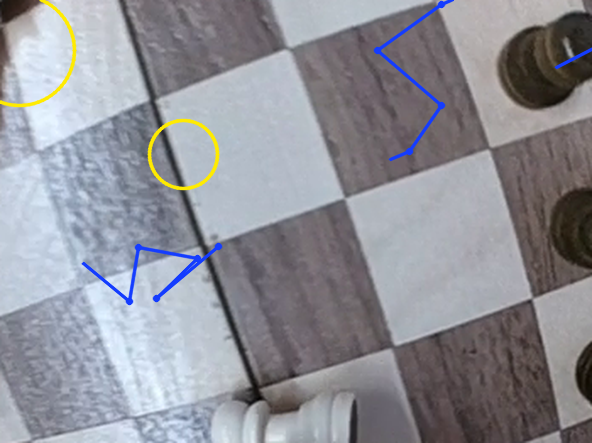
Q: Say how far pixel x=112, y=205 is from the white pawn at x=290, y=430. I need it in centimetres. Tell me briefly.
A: Approximately 5.7 centimeters.
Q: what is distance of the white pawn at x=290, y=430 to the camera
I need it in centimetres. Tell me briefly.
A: 10.2 centimeters.
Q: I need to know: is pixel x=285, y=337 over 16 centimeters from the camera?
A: No.
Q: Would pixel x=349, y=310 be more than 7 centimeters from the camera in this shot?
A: Yes.
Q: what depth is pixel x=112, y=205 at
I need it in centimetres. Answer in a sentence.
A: The depth is 11.2 centimeters.
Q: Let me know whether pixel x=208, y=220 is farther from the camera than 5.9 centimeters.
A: Yes.
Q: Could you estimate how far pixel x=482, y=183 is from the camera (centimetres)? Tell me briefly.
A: Estimated at 10.6 centimeters.
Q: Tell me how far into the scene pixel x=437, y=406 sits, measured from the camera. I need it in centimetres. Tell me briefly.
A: Depth: 11.0 centimeters.
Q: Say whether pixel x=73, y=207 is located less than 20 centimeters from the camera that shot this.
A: Yes.
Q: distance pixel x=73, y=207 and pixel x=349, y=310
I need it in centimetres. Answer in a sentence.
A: The distance is about 6.0 centimeters.
